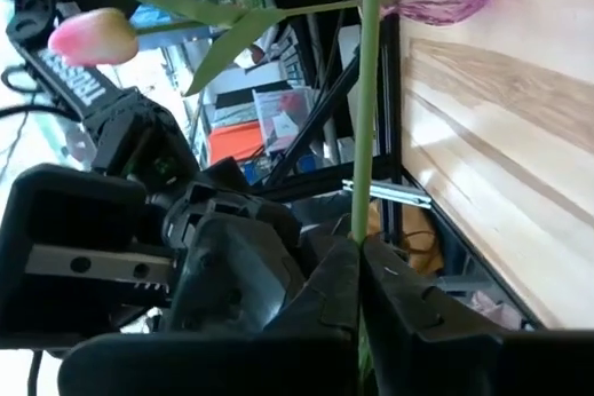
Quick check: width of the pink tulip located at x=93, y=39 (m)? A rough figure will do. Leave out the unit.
0.03
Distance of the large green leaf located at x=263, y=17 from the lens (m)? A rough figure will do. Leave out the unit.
0.26
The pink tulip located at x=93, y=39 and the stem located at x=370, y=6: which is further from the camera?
pink tulip
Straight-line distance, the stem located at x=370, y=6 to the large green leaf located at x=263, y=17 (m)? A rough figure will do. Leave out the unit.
0.19
